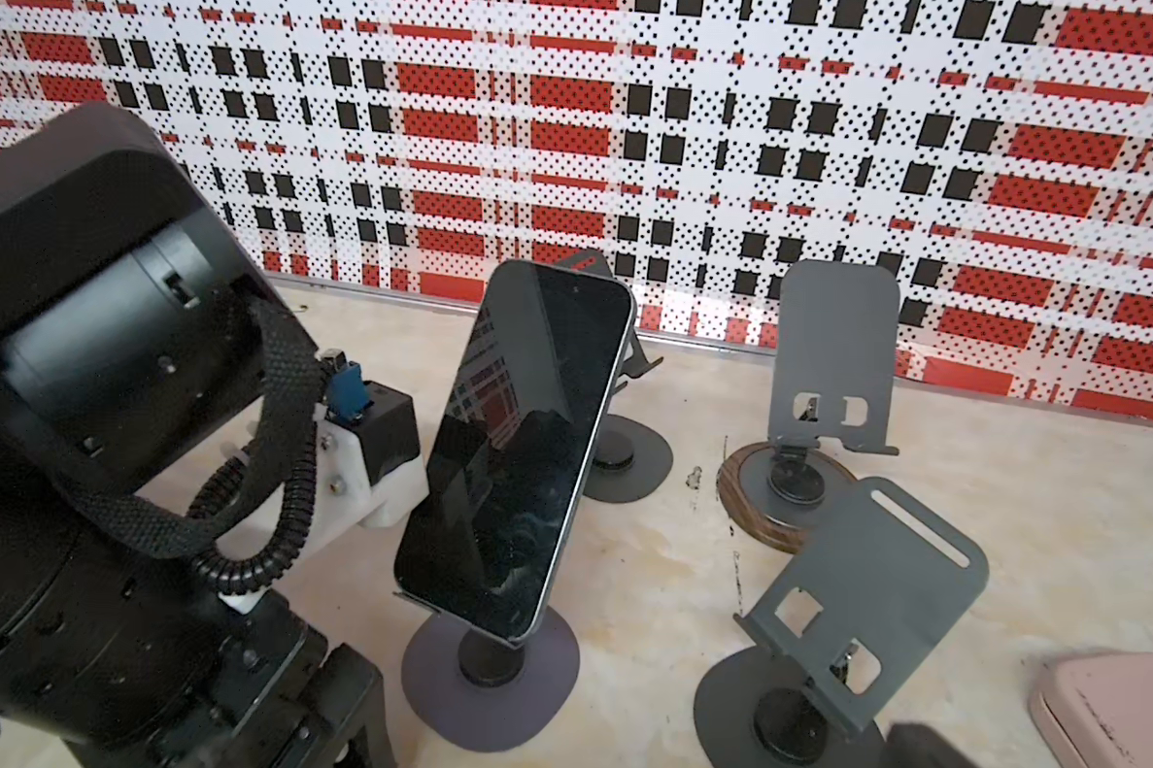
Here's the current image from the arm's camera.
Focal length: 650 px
Prompt: Work out how long the phone is. [mm] No need to be exact. Digits only. (Use 'None' if it's out of view.)
Response: 145

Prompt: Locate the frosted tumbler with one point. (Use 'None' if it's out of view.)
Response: None

